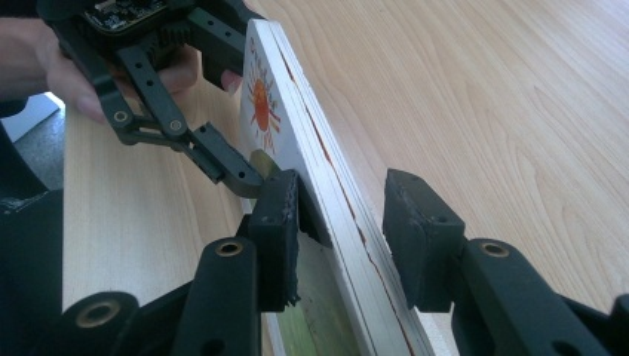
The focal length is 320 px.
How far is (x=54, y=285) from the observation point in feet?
0.919

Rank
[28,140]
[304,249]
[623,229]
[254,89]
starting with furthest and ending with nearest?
[28,140] > [623,229] > [254,89] > [304,249]

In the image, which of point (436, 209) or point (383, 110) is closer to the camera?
point (436, 209)

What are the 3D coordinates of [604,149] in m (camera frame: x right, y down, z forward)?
(0.225, -0.022, 0.248)

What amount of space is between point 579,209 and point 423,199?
213mm

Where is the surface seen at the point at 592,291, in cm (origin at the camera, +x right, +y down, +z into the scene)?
(17.3, 7.1, 19.8)

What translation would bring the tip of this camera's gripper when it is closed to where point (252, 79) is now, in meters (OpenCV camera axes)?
(-0.040, -0.058, 0.055)

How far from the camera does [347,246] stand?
8.6cm

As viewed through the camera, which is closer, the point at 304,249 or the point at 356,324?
the point at 356,324

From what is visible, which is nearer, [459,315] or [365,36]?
[459,315]

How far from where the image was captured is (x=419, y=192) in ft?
0.284

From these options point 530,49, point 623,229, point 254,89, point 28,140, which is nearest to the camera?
point 254,89

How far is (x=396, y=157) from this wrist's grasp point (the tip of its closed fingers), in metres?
0.144

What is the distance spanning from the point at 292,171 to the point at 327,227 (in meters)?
0.025

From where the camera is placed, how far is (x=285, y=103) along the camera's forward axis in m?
0.119

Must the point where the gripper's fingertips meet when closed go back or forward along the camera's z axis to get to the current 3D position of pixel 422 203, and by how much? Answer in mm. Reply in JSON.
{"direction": "back", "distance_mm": 32}

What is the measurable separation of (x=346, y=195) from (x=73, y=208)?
22.2cm

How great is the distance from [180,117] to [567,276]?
24.7 cm

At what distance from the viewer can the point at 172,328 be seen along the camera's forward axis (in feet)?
0.201

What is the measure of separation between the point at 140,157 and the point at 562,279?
30.4 cm

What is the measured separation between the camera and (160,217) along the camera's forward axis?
22.2 cm

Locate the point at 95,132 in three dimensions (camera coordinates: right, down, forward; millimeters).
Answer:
(-175, -36, 257)

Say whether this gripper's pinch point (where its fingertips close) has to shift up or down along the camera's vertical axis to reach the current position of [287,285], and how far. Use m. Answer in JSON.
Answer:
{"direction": "down", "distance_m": 0.019}

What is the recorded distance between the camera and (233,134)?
0.841 feet

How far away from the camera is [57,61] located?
17.4cm

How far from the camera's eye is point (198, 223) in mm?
220

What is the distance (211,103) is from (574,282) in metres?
0.290
